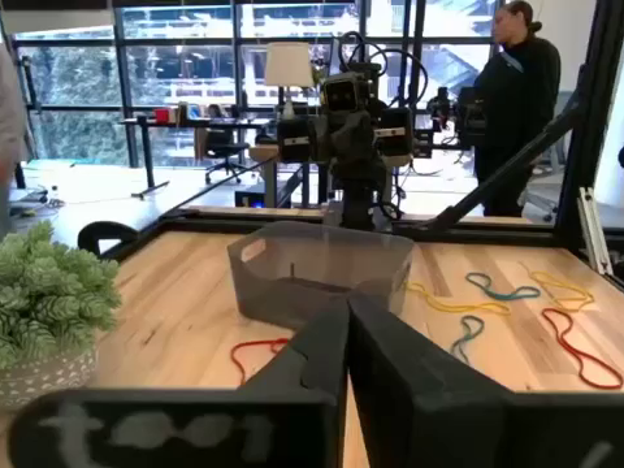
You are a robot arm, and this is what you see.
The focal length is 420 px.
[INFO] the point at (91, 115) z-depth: 3.96 meters
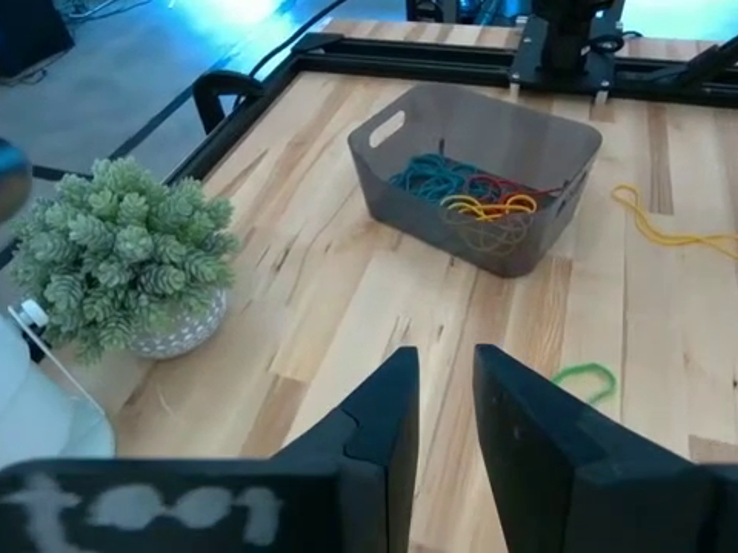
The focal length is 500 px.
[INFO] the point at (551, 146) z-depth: 0.46 meters
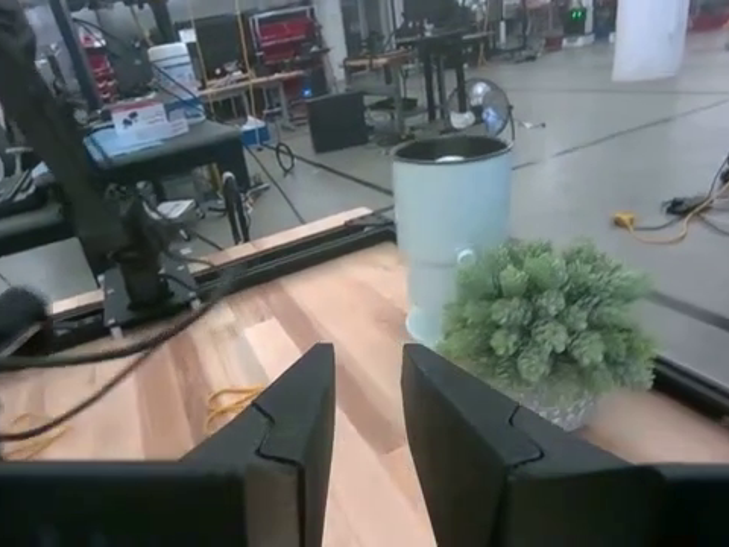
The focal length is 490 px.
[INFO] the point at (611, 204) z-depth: 2.99 meters
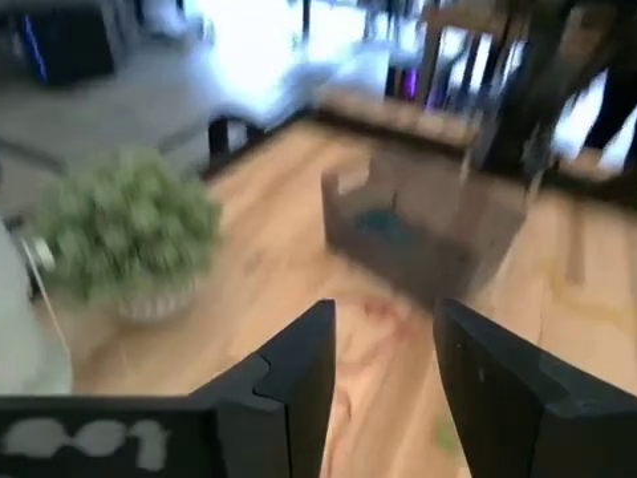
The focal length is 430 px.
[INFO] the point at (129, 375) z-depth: 0.36 meters
